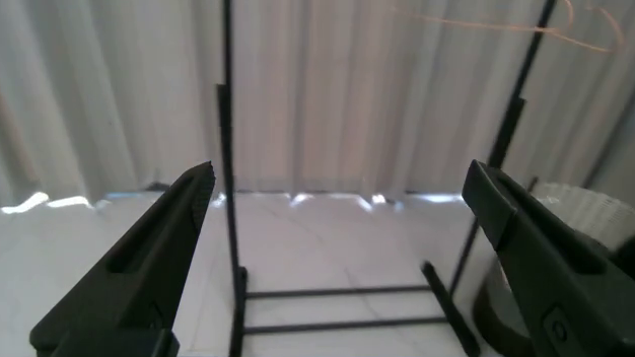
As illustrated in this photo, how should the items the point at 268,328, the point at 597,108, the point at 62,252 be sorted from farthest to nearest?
the point at 597,108, the point at 62,252, the point at 268,328

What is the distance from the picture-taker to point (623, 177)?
58.91 inches

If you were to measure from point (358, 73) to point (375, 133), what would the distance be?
29.1 centimetres

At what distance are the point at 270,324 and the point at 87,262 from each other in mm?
725

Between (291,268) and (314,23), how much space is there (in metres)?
0.947

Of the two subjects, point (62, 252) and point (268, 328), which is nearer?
point (268, 328)

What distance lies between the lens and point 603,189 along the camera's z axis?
1.576 meters

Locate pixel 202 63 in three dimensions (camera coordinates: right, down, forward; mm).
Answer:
(-451, -452, 1284)

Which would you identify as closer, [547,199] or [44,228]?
[547,199]

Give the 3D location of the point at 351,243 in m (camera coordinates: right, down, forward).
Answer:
(0.146, 0.282, 1.418)

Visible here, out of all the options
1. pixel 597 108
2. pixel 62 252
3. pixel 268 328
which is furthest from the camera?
pixel 597 108

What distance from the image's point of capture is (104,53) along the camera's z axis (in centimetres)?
122.5

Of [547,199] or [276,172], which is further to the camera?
[276,172]

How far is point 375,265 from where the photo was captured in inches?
51.96

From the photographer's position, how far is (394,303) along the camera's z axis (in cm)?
115.2

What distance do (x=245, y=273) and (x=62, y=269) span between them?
25.42 inches

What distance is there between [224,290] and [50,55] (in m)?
1.071

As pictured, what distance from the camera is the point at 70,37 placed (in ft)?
3.865

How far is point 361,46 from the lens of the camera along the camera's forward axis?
1.345m

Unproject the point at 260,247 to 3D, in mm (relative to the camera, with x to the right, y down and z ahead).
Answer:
(-234, 285, 1342)

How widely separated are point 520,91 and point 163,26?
1184 millimetres

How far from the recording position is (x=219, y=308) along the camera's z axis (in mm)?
1070

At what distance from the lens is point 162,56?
125.9 centimetres
